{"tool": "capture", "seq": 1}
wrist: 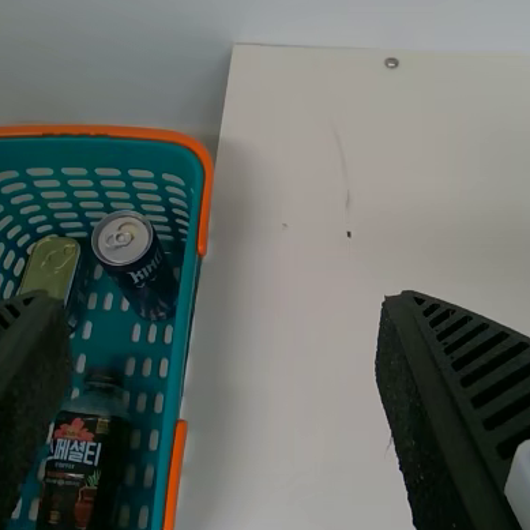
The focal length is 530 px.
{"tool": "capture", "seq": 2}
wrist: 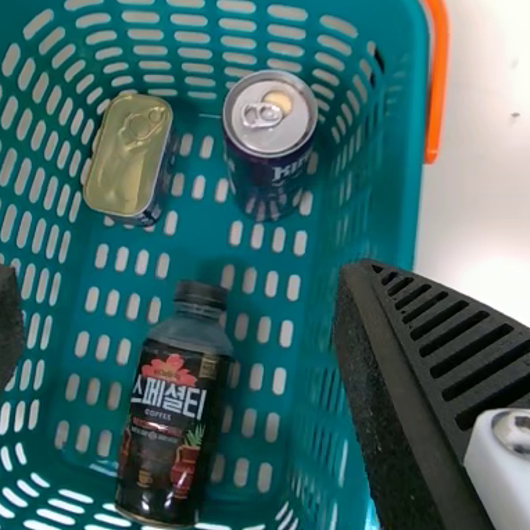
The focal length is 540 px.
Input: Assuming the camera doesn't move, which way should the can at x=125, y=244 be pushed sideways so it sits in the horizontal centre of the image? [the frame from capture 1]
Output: Right.
